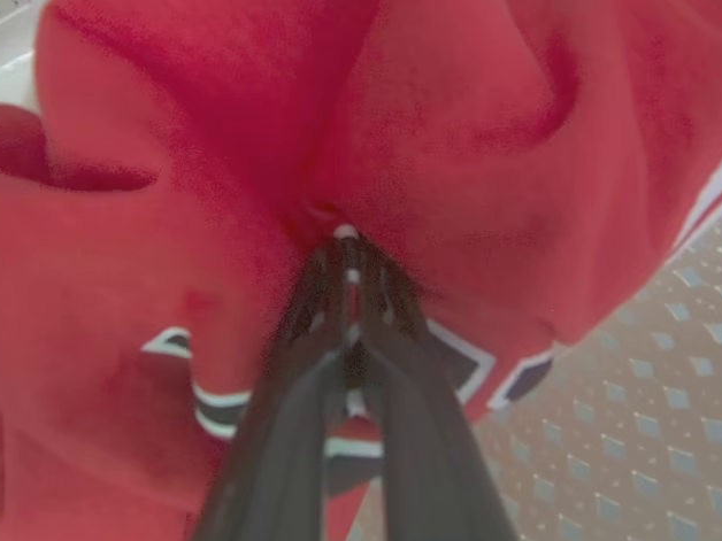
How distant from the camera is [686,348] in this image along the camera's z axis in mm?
182

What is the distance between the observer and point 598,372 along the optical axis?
0.202m

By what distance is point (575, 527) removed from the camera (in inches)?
6.64

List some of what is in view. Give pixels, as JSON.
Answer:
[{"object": "red jersey", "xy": [187, 91]}]

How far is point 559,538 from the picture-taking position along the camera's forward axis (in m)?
0.168

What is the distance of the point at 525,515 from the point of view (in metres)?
0.179

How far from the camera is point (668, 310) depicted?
0.193m

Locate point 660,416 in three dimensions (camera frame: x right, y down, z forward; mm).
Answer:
(93, 45, 178)

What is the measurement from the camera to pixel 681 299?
19.0 cm

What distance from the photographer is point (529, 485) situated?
0.610 ft
